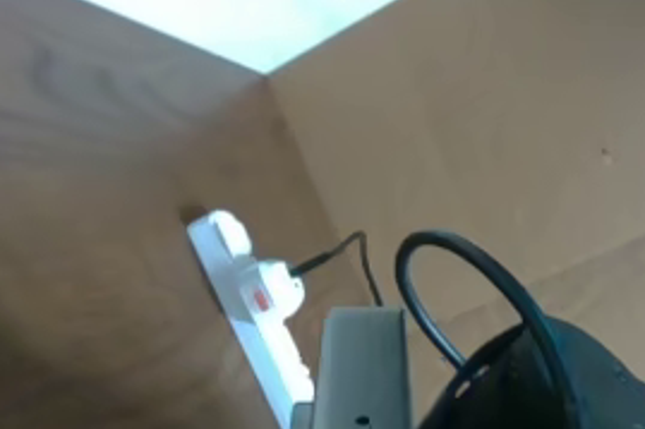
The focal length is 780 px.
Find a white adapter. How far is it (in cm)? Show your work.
Location: (260, 293)
Edges: (235, 330), (304, 296)
Apparent size = sqrt((304 - 235)**2 + (330 - 296)**2) = 77 px
Real size ~ 6.7 cm
Distance from the camera = focal length * real size / apparent size = 780 * 6.7 / 77 = 67.9 cm
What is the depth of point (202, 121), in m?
0.812
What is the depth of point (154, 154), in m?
0.678
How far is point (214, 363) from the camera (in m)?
0.625
